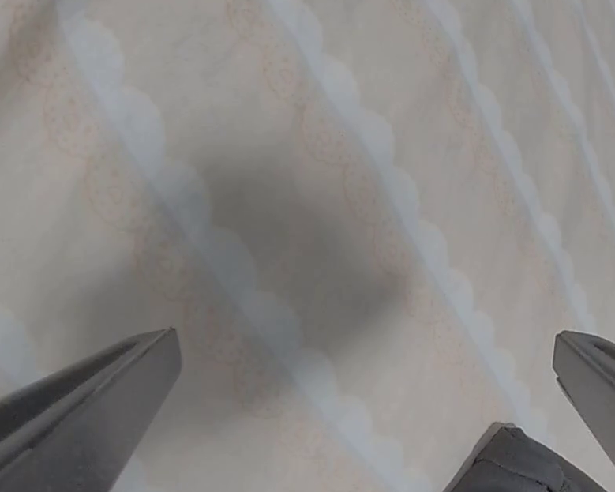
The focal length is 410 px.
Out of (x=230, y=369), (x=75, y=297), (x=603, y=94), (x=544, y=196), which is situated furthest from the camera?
(x=603, y=94)

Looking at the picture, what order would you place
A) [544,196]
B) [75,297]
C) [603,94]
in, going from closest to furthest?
1. [75,297]
2. [544,196]
3. [603,94]

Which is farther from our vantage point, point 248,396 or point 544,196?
point 544,196

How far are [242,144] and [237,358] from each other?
0.076 metres

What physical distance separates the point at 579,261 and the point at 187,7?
0.864ft

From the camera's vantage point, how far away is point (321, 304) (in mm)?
162

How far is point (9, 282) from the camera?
0.388 ft

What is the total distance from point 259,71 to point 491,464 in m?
0.215

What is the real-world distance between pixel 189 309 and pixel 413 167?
0.356ft

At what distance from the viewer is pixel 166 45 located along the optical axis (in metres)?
0.130

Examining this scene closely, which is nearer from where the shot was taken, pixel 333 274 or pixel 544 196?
pixel 333 274

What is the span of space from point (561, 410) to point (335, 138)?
8.98 inches

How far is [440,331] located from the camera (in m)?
0.188

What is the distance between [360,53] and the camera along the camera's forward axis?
161mm

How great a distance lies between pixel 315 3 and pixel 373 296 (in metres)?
0.125

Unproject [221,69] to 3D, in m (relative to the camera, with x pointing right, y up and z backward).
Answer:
(-0.033, 0.062, -0.139)

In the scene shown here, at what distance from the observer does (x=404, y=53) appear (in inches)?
6.68

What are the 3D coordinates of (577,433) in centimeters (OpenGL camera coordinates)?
(18.0, -14.1, -24.8)

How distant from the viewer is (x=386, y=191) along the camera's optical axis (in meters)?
0.170

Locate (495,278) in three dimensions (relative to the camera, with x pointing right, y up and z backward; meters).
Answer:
(0.095, -0.020, -0.201)

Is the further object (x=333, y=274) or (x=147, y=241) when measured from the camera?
(x=333, y=274)

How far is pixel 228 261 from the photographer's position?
0.146 m

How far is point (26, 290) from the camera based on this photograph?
0.396 feet
